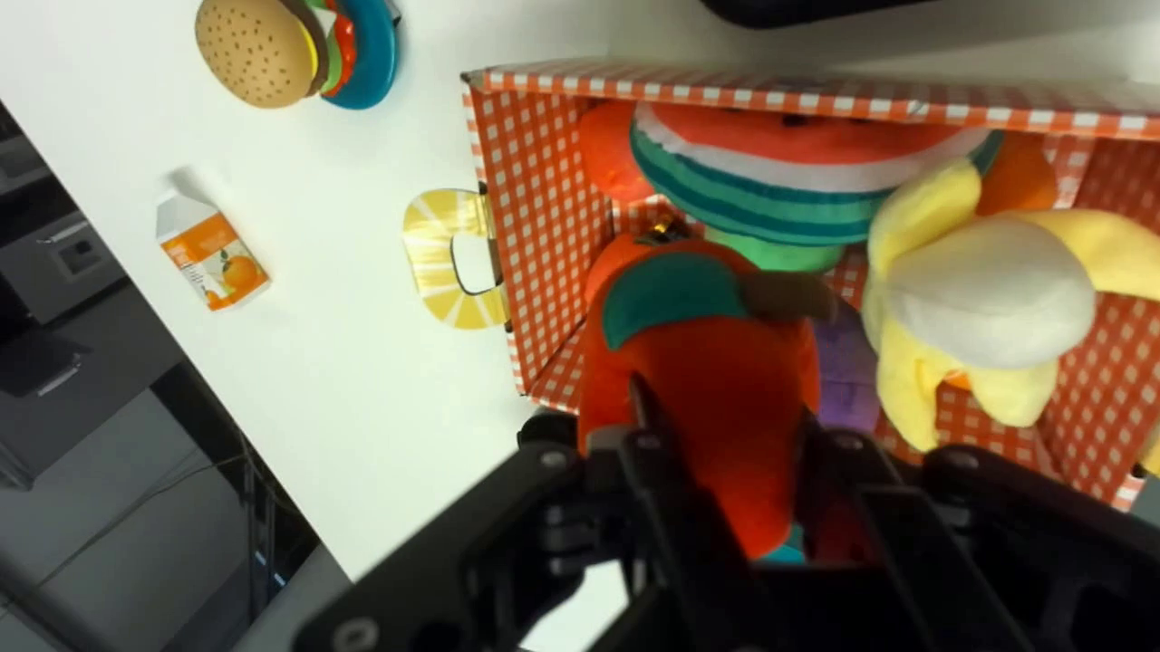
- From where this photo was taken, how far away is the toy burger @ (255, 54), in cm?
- ~35.1 centimetres
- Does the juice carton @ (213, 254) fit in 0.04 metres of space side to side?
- no
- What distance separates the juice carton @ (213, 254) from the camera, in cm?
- ~56.1 centimetres
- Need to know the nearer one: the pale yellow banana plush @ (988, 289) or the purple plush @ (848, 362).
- the pale yellow banana plush
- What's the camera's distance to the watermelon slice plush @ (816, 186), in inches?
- ~9.6 inches
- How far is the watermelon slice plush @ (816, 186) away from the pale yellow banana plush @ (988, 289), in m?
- ~0.070 metres
